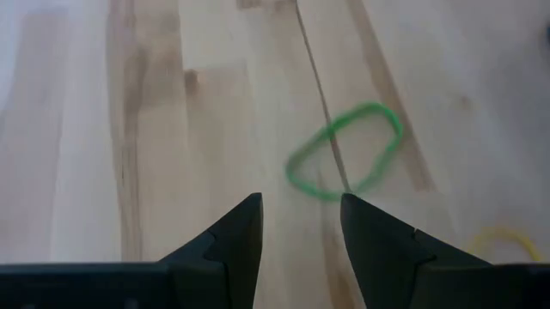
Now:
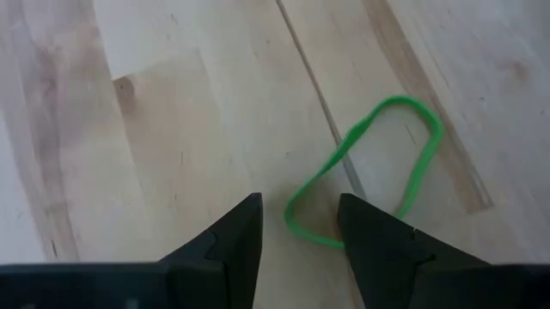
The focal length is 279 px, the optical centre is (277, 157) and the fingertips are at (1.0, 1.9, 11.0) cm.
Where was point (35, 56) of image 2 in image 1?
[137, 49]
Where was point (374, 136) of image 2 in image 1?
[356, 131]
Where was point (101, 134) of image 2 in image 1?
[170, 106]
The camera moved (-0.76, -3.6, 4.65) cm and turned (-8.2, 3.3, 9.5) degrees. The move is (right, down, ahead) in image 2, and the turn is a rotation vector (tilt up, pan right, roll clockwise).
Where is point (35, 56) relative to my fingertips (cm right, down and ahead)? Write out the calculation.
Same point in image 1: (137, 49)
Lens distortion: small
Without the rotation = (137, 49) rotated by (8.2, -3.3, -9.5) degrees = (85, 25)
Shift in x = 85 - 35 = 50 px
Pixels from centre = 85 - 277 = -192 px
Depth = (focal length · move right - pixels from centre · move ahead) / shift = (279 · (-0.76) - (-192) · 4.65) / 50 = (-212.04 - (-892.8)) / 50 = 680.76 / 50 = 13.6 cm
Right of the camera = (x - centre x) · depth / focal length = (35 - 277) · 13.6 / 279 = -11.8 cm
Down from the camera = (y - centre y) · depth / focal length = (56 - 157) · 13.6 / 279 = -4.9 cm
Offset = (right, down, depth) - fingertips = (-11.8, -4.9, 13.6) - (1.0, 1.9, 11.0) = (-12.8, -6.8, 2.6) cm
Between the fingers? no
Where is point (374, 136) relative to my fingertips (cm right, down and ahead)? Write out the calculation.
Same point in image 1: (356, 131)
Lens distortion: small
Without the rotation = (356, 131) rotated by (8.2, -3.3, -9.5) degrees = (332, 79)
Shift in y = 79 - 136 = -57 px
Pixels from centre = 79 - 157 = -78 px
Depth = (focal length · move down - pixels from centre · move ahead) / shift = (279 · (-3.6) - (-78) · 4.65) / (-57) = (-1004.4 - (-362.7)) / (-57) = -641.7 / (-57) = 11.3 cm
Right of the camera = (x - centre x) · depth / focal length = (374 - 277) · 11.3 / 279 = 3.9 cm
Down from the camera = (y - centre y) · depth / focal length = (136 - 157) · 11.3 / 279 = -0.9 cm
Offset = (right, down, depth) - fingertips = (3.9, -0.9, 11.3) - (1.0, 1.9, 11.0) = (2.9, -2.8, 0.3) cm
Between the fingers? no
